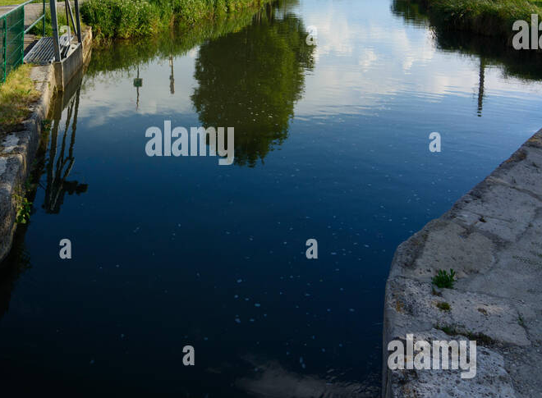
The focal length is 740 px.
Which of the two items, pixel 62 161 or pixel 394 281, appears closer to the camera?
pixel 394 281

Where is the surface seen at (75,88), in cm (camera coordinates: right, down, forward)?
(-408, -231, 1494)

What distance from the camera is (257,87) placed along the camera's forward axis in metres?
15.8

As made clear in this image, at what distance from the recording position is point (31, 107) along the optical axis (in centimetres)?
980

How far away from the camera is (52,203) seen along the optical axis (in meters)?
8.45

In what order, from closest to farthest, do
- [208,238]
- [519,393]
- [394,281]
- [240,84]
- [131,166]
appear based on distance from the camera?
[519,393] < [394,281] < [208,238] < [131,166] < [240,84]

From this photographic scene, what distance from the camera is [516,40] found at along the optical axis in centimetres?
2391

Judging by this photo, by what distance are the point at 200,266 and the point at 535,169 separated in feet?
12.0

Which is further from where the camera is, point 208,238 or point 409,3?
point 409,3

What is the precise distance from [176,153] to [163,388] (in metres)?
5.91

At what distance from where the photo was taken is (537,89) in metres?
17.2

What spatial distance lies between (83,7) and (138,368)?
17.9 meters

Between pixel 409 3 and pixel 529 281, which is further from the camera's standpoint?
pixel 409 3

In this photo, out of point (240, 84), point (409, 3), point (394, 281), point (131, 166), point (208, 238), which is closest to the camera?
point (394, 281)

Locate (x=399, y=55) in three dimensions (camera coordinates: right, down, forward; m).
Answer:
(3.68, -4.17, 21.76)

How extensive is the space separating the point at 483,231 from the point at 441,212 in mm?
2403

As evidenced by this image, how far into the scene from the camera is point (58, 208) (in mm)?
8292

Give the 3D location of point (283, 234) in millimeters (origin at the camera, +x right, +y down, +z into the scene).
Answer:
(121, 361, 7630)

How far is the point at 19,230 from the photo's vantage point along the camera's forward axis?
7.49 metres

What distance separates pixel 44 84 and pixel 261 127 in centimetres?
363

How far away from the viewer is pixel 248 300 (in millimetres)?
6199

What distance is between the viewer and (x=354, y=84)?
16.9 metres

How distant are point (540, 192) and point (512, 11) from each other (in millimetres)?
20303
